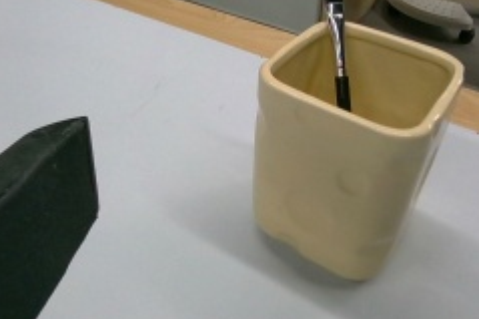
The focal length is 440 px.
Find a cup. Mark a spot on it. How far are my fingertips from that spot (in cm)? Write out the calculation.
Where the fingertips would meet: at (290, 131), depth ≈ 11.2 cm
Cup: at (343, 161), depth ≈ 18.5 cm
Ahead = object depth − fingertip depth = 18.5 − 11.2 = 7.3 cm
Right of the fingertips ≈ 2.8 cm
Down from the fingertips ≈ 1.7 cm
Distance = √(ahead² + right² + down²) = √(7.3² + 2.8² + 1.7²) = 8.0 cm
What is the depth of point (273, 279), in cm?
23.4
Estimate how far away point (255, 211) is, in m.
0.252
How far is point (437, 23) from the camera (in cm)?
173.5
